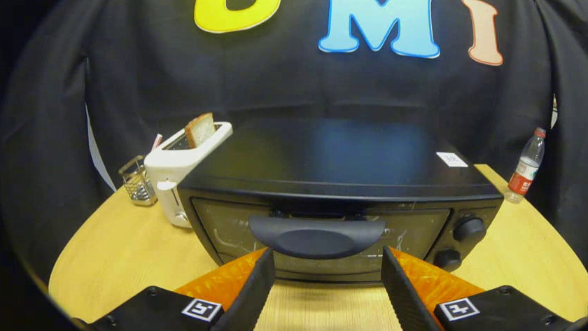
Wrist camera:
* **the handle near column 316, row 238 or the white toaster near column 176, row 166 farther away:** the white toaster
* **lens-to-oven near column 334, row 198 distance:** 0.16m
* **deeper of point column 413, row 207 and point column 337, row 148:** point column 337, row 148
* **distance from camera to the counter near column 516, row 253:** 0.22m
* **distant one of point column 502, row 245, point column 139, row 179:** point column 139, row 179
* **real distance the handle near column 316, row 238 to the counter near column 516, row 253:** 0.39m
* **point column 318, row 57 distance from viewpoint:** 0.60m
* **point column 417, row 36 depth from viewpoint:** 0.52m
